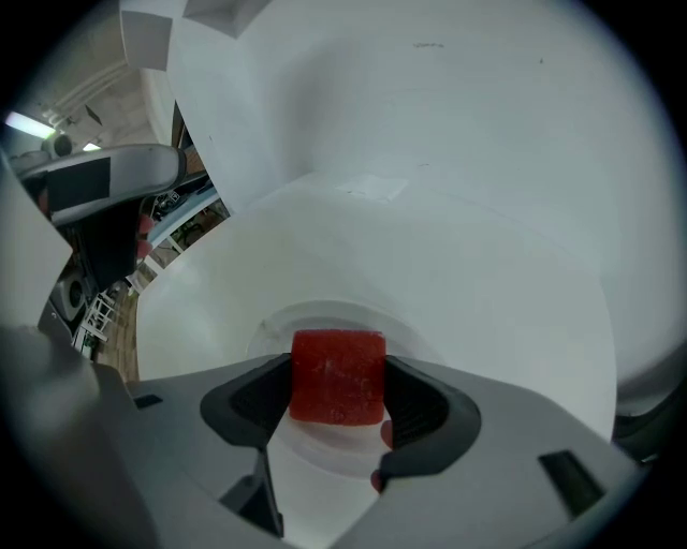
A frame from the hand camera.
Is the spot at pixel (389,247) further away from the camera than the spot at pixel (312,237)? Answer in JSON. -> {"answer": false}
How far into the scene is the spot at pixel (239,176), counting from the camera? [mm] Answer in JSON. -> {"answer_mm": 496}
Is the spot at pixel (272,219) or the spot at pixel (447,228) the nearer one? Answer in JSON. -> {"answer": "spot at pixel (447,228)"}
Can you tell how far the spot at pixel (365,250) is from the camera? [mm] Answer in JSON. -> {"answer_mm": 214}
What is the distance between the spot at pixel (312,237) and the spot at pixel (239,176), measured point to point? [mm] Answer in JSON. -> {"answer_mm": 528}
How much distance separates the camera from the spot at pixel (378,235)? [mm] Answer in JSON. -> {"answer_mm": 228}
